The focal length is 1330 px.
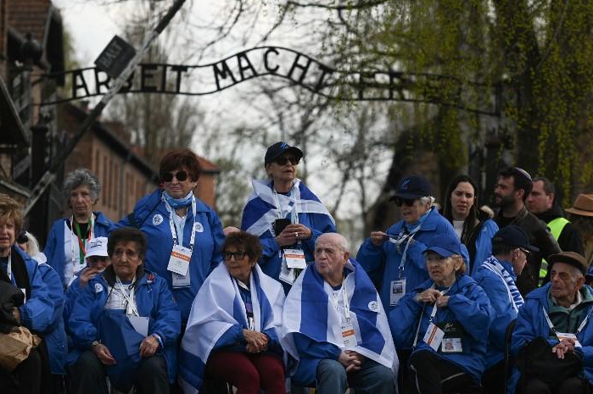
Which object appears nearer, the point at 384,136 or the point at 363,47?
the point at 363,47

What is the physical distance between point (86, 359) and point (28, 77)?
1598 centimetres

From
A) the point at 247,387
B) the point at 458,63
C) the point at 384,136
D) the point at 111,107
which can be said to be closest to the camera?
the point at 247,387

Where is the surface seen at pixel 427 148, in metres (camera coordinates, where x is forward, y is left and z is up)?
(25.56, -2.52, 0.93)

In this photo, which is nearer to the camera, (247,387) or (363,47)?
(247,387)

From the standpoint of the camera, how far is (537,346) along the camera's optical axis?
9110 mm

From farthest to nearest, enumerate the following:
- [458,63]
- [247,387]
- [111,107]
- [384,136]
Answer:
1. [111,107]
2. [384,136]
3. [458,63]
4. [247,387]

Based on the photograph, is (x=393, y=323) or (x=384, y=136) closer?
(x=393, y=323)

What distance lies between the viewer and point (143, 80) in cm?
1972

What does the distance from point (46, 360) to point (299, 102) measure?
14796 mm

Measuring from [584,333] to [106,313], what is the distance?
11.0 feet

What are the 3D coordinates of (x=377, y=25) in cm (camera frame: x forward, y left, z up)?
(1816, -111, 233)

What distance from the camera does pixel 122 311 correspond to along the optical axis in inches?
373

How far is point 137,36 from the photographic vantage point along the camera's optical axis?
84.5ft

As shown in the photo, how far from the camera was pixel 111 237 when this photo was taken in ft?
31.4

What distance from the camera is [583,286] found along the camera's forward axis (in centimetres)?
919

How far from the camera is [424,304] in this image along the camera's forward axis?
959 cm

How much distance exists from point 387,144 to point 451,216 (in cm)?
2504

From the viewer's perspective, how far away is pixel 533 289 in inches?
420

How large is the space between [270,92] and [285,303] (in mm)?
15378

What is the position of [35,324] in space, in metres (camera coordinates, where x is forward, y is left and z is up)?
(8.98, 1.77, -0.87)

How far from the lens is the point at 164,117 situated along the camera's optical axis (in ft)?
178

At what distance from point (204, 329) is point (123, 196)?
57.1 metres
